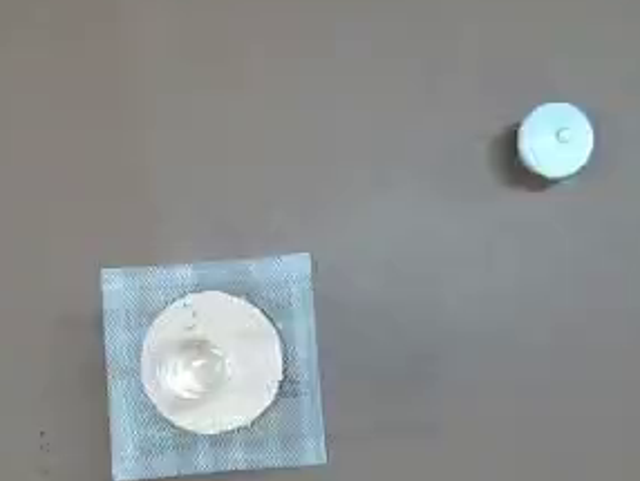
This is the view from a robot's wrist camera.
<question>What's the z-distance of the gauze stand at x=213, y=365 from the camera?
[A] 29.2 centimeters [B] 49.6 centimeters</question>
<answer>B</answer>
<question>Not the pixel distance, the real one: how far is the spot at x=213, y=448 from the gauze stand at x=213, y=365?
[A] 23.4 centimeters [B] 10.8 centimeters [C] 5.0 centimeters</question>
<answer>C</answer>
<question>Find the distance between the spot at x=484, y=448 and the spot at x=34, y=332.
[A] 57.4 centimeters [B] 11.9 centimeters [C] 34.0 centimeters [D] 20.1 centimeters</question>
<answer>C</answer>
